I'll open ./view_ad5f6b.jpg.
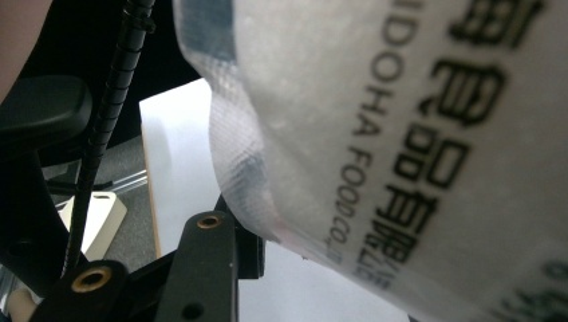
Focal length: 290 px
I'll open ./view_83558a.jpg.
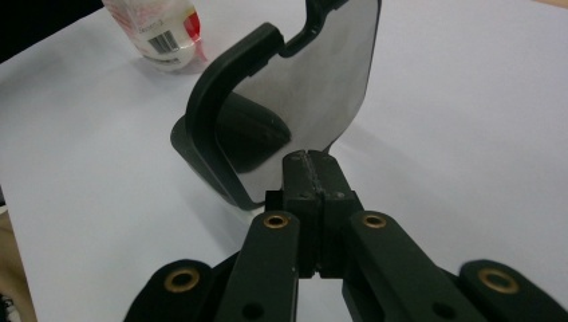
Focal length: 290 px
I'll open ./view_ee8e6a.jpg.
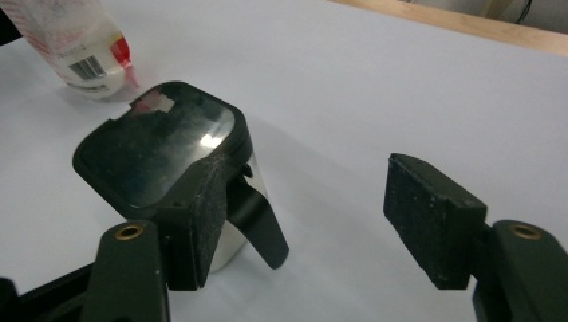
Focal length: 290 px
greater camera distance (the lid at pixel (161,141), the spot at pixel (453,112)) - the spot at pixel (453,112)
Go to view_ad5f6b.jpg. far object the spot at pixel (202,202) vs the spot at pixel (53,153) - the spot at pixel (53,153)
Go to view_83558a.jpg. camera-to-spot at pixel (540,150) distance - 20.1 centimeters
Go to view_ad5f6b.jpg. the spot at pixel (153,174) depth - 28.3 centimeters
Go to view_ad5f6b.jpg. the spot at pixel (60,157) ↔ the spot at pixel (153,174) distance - 113.1 centimeters
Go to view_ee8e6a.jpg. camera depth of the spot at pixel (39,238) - 22.2 centimeters
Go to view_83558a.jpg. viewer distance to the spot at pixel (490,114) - 22.5 centimeters
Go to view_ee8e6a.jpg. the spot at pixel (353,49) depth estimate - 31.7 centimeters
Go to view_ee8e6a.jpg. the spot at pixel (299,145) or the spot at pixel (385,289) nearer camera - the spot at pixel (385,289)
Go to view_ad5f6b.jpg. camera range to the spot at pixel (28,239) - 27.1 centimeters
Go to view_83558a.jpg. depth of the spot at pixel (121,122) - 31.3 centimeters
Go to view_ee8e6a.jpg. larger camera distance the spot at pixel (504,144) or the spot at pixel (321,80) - the spot at pixel (321,80)
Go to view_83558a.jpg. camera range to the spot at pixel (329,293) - 18.0 centimeters
